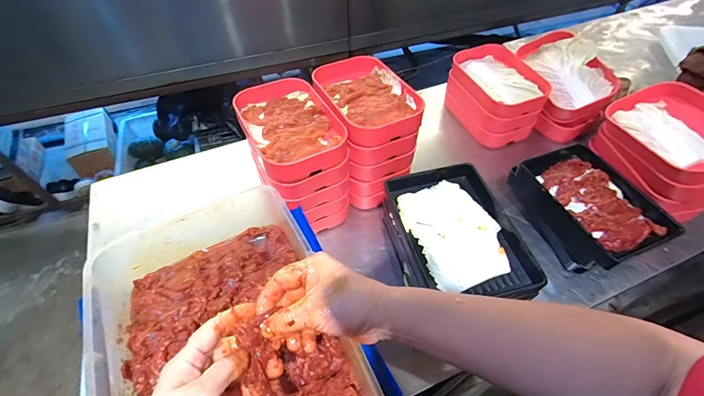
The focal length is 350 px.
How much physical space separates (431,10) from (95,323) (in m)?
1.730

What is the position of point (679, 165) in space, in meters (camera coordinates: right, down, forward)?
(0.468, -0.046, 0.506)

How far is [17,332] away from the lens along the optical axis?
121.1 centimetres

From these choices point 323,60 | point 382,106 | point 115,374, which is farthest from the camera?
point 323,60

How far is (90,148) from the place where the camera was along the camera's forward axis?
1570 mm

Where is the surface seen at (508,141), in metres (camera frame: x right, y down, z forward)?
(0.300, -0.108, 0.679)

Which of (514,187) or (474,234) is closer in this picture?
(474,234)

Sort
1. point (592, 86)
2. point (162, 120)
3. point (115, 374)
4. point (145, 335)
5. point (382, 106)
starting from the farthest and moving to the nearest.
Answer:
point (162, 120) > point (592, 86) > point (382, 106) > point (145, 335) > point (115, 374)

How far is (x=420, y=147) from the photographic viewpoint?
0.754 meters

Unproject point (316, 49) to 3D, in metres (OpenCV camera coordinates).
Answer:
(-0.129, -0.533, 1.270)

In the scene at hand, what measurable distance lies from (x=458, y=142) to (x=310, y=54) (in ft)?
2.615

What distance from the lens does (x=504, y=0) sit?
1.426 m

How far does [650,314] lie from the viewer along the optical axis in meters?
0.778

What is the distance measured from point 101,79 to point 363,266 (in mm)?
2223

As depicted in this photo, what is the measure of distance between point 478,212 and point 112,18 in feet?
7.684

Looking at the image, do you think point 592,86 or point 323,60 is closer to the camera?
point 592,86

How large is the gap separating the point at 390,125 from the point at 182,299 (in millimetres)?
367

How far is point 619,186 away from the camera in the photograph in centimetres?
51.9

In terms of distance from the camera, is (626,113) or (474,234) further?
(626,113)

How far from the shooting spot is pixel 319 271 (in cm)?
31.4

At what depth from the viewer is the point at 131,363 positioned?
412mm

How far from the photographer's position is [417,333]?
11.39 inches

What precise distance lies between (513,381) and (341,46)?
1.192 m
